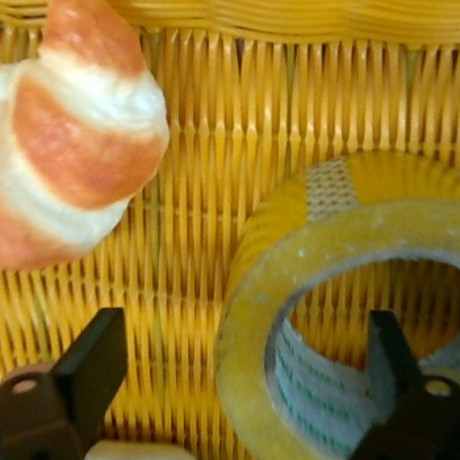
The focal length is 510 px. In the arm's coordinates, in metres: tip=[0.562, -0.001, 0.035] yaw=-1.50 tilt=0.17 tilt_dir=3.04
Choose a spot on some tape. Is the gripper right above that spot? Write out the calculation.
Tape: at (405, 295)
Spot straight below the gripper: (245, 348)
Gap right in the image ~ 0.059 m
Gap up in the image ~ -0.001 m
Image right, in the arm's axes = (cos(yaw), sin(yaw)) = (cos(-1.50), sin(-1.50)) = (0.071, -0.997)
Image up, in the arm's axes = (-sin(yaw), cos(yaw)) = (0.997, 0.071)
Move = gap right * image right + gap up * image up = 0.059 * (0.071, -0.997) + (-0.001) * (0.997, 0.071) = (0.003, -0.059) m
New position = tip + move = (0.562, -0.001) + (0.003, -0.059) = (0.565, -0.060) m
Length of the move = sqrt(0.003**2 + (-0.059)**2) = 0.059 m
Lined up (within 0.02 m)? 0.059 >= 0.02, so no
